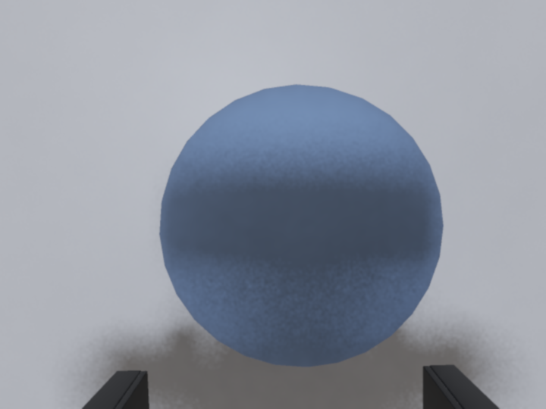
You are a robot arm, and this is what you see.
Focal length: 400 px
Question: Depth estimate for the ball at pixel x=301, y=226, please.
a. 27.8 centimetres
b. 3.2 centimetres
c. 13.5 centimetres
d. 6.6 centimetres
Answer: d.

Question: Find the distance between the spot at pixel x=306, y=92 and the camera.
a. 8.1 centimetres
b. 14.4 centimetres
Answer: a.

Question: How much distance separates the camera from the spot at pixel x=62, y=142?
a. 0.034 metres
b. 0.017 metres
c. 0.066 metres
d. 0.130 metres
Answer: d.

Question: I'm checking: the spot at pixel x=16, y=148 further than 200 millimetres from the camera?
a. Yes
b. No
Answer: b.

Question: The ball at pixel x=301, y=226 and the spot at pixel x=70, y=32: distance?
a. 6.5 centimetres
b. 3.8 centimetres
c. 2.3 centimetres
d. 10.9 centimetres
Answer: d.

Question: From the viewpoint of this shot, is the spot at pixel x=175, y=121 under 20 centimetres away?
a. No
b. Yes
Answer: b.

